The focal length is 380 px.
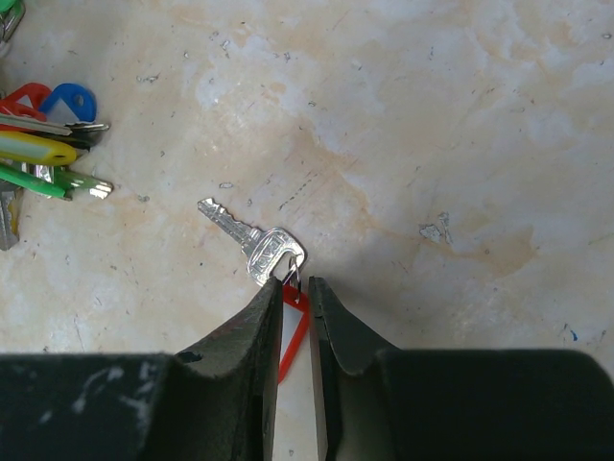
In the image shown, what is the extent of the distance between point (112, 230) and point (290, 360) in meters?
0.104

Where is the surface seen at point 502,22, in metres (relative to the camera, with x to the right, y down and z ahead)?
(0.068, -0.073, 0.128)

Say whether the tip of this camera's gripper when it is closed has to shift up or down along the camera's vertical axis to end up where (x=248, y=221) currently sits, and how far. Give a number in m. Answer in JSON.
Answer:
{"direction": "up", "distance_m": 0.025}

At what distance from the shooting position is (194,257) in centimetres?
16.8

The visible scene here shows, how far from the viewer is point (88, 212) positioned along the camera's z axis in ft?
0.599

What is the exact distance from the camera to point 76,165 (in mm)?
183

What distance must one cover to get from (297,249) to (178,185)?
0.062 meters

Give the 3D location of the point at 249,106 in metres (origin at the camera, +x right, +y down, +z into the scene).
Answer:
(-0.024, -0.053, 0.156)

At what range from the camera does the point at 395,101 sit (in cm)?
14.0

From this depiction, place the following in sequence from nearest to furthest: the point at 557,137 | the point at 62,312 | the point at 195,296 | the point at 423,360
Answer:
the point at 423,360, the point at 557,137, the point at 195,296, the point at 62,312

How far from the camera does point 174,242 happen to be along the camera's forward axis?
0.558 feet

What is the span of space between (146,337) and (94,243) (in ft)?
0.173

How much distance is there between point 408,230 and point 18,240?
198mm

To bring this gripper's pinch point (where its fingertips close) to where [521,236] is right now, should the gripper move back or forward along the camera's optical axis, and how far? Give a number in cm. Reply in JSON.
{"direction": "back", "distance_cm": 1.8}

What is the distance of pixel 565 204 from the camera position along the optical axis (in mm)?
127

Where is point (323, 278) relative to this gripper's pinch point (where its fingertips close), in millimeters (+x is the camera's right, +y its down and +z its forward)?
(11, -2, 3)

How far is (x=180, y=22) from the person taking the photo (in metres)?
0.162

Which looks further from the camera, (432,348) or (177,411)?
(432,348)

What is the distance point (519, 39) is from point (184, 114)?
0.133 m

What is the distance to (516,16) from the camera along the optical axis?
12.7 centimetres

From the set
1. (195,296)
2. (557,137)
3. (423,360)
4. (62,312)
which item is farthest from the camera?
(62,312)

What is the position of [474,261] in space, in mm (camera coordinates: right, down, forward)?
(61, 10, 136)

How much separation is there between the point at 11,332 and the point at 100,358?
22.5cm

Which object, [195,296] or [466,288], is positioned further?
[195,296]

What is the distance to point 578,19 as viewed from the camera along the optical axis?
122 millimetres

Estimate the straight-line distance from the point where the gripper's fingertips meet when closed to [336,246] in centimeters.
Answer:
2.2

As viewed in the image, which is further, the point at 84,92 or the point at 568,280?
the point at 84,92
